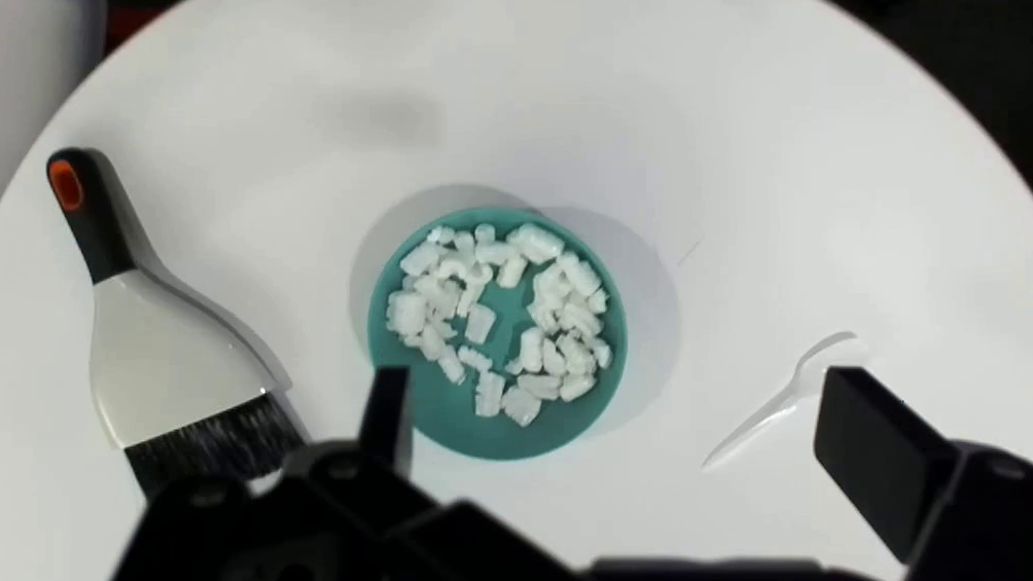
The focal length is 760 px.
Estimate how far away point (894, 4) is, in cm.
117.1
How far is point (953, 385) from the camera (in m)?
0.532
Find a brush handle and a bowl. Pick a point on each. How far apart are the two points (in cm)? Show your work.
Brush handle: pixel (78, 185), depth: about 54.4 cm
Bowl: pixel (481, 437), depth: about 57.2 cm
Offset in the image plane: about 34.5 cm
Depth offset = 57.2 - 54.4 = 2.8 cm
Distance = sqrt(offset in the image plane^2 + depth offset^2) = sqrt(34.5^2 + 2.8^2) = 34.6 cm
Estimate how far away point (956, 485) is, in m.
0.110
